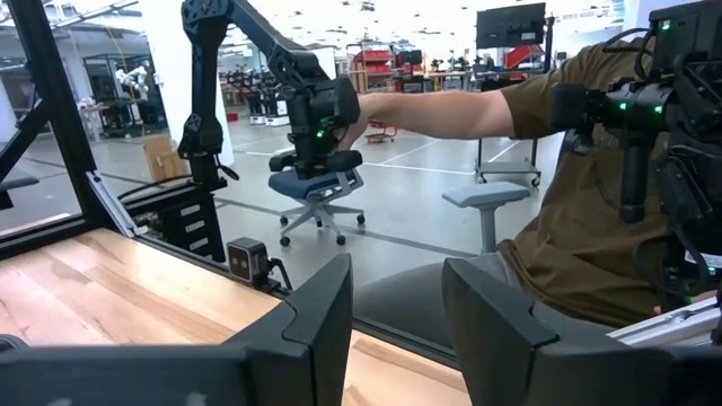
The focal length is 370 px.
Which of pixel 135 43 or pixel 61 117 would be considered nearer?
pixel 61 117

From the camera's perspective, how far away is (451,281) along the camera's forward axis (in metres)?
0.097

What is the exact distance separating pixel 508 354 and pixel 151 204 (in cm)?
84.1

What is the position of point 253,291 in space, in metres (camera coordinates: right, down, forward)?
(-0.135, 0.104, 0.444)

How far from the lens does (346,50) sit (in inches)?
173.28

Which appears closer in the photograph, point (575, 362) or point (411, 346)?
point (575, 362)

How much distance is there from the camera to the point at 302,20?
4.255m

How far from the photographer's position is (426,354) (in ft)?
1.064

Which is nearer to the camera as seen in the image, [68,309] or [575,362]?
[575,362]

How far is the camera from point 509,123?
62.0cm

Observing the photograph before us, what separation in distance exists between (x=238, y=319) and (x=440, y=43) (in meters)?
4.583

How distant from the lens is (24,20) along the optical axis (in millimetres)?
561

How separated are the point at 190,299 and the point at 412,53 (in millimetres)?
4443

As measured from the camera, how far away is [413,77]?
4.437 meters

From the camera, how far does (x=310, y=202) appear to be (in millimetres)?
2621

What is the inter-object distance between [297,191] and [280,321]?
8.060ft

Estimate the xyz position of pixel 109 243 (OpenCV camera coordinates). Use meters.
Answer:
(-0.429, 0.062, 0.611)
